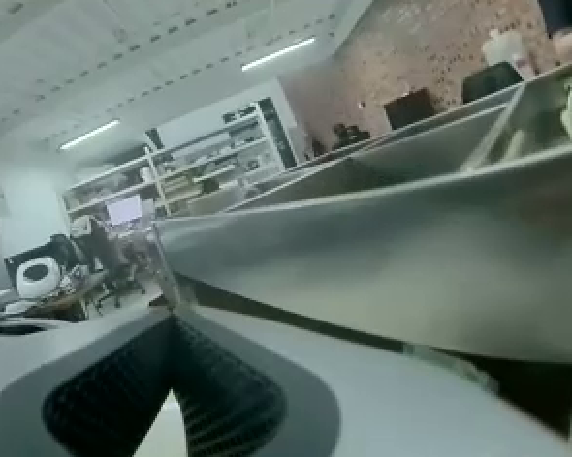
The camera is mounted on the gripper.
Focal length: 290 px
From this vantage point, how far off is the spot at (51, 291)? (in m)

~1.45m

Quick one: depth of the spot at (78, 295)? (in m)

~1.48m

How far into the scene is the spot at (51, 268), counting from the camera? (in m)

~1.51m

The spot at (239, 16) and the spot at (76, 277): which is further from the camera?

the spot at (239, 16)

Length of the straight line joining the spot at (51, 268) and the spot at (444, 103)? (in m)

~3.08m

